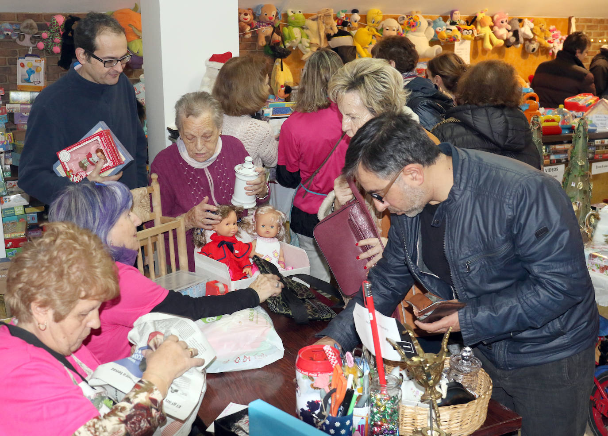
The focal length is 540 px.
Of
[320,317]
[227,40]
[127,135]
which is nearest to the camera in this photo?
[320,317]

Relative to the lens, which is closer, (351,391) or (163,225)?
(351,391)

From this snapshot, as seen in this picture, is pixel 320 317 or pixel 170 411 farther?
pixel 320 317

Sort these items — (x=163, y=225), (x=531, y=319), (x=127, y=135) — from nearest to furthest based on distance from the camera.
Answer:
1. (x=531, y=319)
2. (x=163, y=225)
3. (x=127, y=135)

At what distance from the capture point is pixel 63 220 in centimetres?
172

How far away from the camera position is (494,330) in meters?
1.59

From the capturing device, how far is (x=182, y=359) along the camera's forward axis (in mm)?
1417

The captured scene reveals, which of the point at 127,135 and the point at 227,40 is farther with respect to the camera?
the point at 227,40

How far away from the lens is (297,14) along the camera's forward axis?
6094 mm

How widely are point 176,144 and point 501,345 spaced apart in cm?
189

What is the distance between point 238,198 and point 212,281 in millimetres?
563

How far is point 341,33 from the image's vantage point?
6465mm

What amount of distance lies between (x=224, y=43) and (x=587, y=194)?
241 centimetres

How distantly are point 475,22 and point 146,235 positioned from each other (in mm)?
6982

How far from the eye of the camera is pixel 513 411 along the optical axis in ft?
4.95

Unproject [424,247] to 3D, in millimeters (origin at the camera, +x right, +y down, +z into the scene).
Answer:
(408, 99, 1827)

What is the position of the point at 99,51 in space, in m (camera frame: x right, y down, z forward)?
(-1.01, -0.82, 2.66)

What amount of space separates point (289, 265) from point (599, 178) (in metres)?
3.54

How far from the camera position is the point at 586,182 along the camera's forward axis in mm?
2977

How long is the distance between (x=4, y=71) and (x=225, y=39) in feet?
9.75

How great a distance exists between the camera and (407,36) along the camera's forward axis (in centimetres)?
701

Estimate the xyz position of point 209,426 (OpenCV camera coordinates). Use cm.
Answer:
(-26, 57, 149)

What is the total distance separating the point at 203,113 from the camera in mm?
2701
